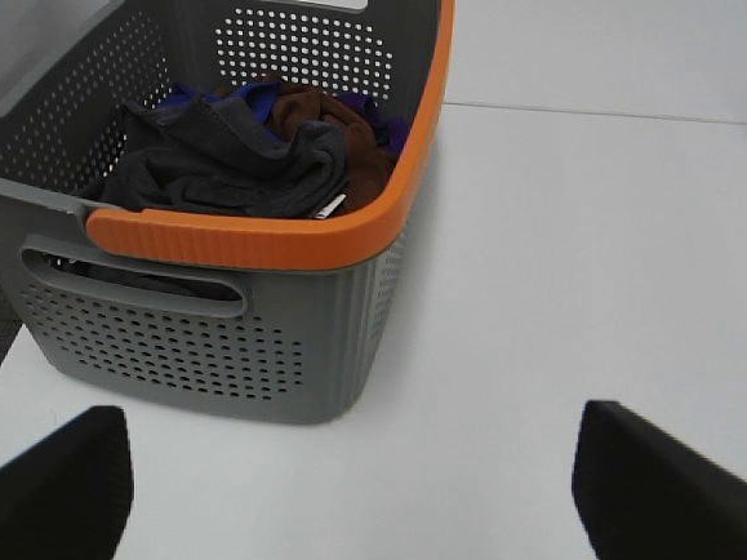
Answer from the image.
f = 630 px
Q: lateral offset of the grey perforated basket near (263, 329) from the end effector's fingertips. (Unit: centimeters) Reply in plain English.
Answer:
Laterally, the grey perforated basket near (263, 329) lies away from the gripper tips by 4.5 centimeters to the left.
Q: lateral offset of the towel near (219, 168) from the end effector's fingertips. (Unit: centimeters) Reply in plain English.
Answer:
Laterally, the towel near (219, 168) lies away from the gripper tips by 9.0 centimeters to the left.
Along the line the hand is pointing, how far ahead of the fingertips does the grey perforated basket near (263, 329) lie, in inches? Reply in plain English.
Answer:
In the gripper's forward direction, the gap from the tips to the grey perforated basket near (263, 329) measures 8.4 inches.
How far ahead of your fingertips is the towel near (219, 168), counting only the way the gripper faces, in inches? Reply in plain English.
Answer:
Measured along the approach axis, the fingertips are short of the towel near (219, 168) by 14.0 inches.
